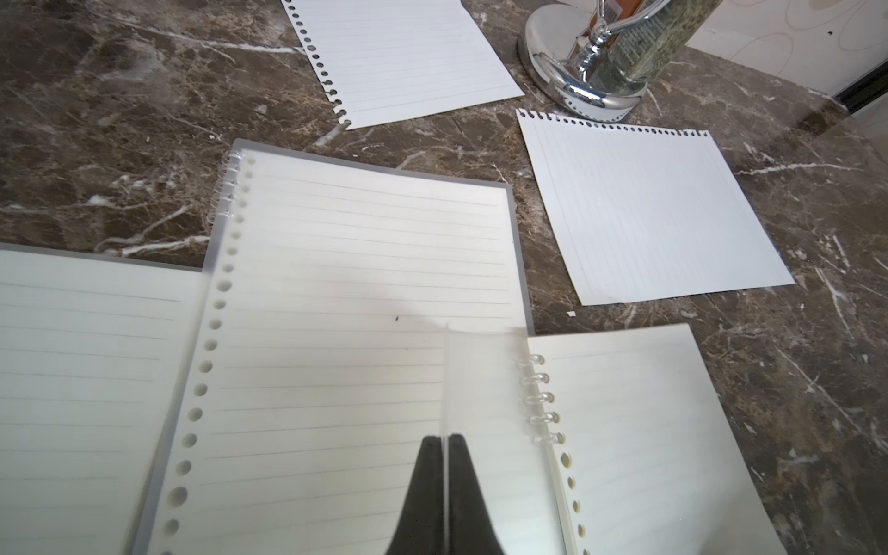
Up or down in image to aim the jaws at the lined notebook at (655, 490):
Down.
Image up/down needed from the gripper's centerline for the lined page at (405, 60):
Up.
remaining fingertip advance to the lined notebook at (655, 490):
0.046 meters.
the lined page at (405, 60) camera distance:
0.274 meters.
